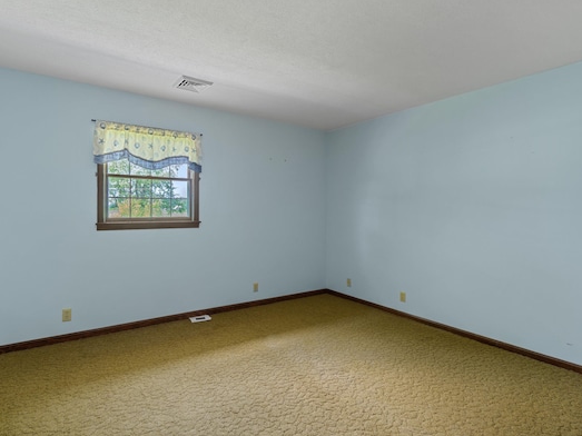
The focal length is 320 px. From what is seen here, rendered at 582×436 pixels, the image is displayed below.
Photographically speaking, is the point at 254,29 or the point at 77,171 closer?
the point at 254,29

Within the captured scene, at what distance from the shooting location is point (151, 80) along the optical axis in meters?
2.92

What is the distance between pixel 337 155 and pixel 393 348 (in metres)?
2.86

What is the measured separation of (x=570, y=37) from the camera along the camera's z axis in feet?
7.72

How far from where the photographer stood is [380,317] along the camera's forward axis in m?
4.01

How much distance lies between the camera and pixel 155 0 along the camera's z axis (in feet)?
5.83

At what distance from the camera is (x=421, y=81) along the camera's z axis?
3.09 metres

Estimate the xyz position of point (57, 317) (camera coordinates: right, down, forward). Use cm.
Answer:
(-224, 95, 288)

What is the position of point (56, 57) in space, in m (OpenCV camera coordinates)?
(-1.91, -1.30, 2.41)

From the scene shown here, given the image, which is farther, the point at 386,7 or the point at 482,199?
the point at 482,199

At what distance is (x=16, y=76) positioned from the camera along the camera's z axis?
2.63m

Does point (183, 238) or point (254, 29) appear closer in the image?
point (254, 29)

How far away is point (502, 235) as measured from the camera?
3.24 metres

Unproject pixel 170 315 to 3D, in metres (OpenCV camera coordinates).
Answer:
(-1.40, 1.12, 3.58)

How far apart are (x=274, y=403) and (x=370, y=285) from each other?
2.59m

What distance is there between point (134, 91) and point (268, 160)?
188 centimetres

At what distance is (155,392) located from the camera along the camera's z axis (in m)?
2.22

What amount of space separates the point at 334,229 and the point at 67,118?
12.1 ft

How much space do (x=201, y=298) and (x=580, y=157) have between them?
391cm

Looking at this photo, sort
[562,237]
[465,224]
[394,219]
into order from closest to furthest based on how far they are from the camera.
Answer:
[562,237]
[465,224]
[394,219]

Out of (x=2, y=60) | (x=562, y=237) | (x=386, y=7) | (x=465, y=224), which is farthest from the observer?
(x=465, y=224)

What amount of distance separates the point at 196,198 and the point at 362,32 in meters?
2.49

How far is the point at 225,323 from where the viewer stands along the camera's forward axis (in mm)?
3636
